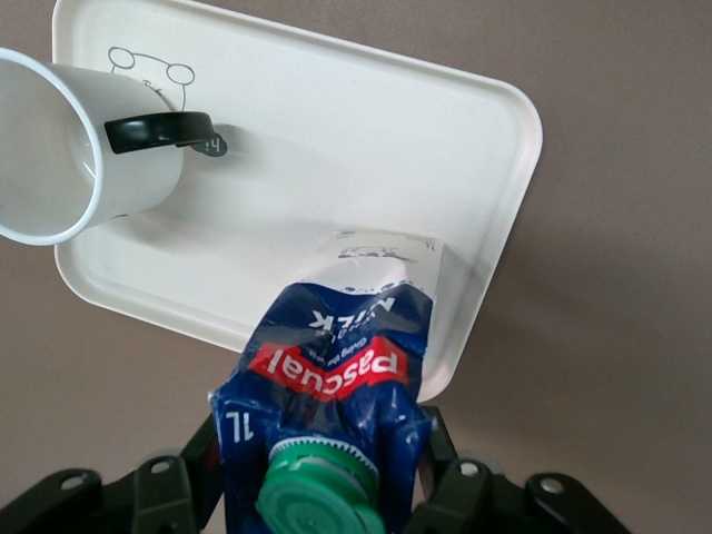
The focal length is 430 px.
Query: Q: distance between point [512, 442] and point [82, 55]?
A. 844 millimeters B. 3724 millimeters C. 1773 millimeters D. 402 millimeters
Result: D
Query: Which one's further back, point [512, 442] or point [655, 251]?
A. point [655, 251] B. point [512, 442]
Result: B
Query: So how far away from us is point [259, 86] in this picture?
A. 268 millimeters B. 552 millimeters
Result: A
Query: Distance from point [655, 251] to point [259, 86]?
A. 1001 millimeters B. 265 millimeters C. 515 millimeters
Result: B
